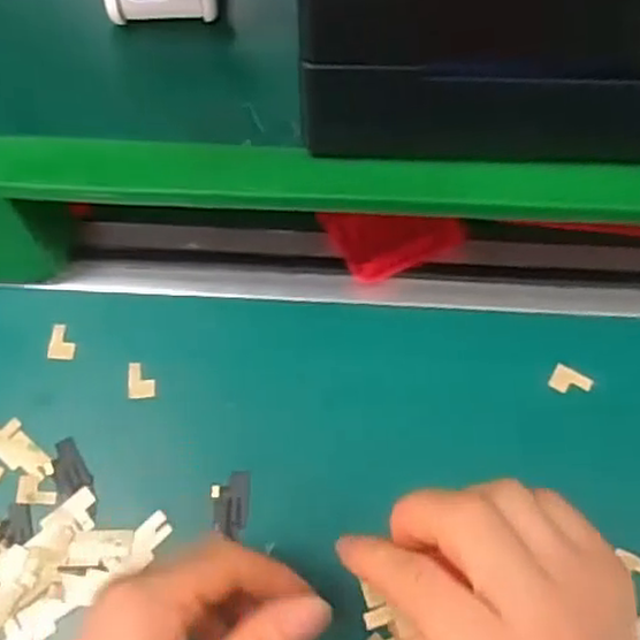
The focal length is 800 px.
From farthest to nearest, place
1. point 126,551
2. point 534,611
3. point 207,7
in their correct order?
point 126,551, point 207,7, point 534,611

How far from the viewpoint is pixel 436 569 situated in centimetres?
25.2

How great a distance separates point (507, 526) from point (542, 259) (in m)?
0.215

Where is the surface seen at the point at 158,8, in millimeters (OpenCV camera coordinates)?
(-68, -130, 325)

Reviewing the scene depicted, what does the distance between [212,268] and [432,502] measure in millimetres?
220

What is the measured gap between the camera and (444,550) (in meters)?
0.252

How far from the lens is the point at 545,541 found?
253 millimetres

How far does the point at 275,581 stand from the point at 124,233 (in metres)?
0.211

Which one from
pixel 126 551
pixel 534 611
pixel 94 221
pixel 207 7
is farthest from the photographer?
pixel 94 221

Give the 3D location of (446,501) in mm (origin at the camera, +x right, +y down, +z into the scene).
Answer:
(40, 57, 257)

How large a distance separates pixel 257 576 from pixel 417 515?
0.072 metres

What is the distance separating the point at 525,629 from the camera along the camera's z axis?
0.241 metres

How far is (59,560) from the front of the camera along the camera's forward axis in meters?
0.357

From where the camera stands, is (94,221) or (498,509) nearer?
(498,509)

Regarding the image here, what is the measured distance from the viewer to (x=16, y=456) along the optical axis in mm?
375

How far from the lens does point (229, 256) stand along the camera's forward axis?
0.439 meters

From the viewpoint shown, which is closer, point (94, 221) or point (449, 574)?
point (449, 574)

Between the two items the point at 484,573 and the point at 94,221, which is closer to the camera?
the point at 484,573

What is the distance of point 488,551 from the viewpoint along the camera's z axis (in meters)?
0.249

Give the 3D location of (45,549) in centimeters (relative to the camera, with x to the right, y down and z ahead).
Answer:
(-12.5, 10.4, 35.9)

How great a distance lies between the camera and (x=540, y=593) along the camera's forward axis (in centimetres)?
24.4

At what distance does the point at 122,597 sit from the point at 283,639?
0.054 meters

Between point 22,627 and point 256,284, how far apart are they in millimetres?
200
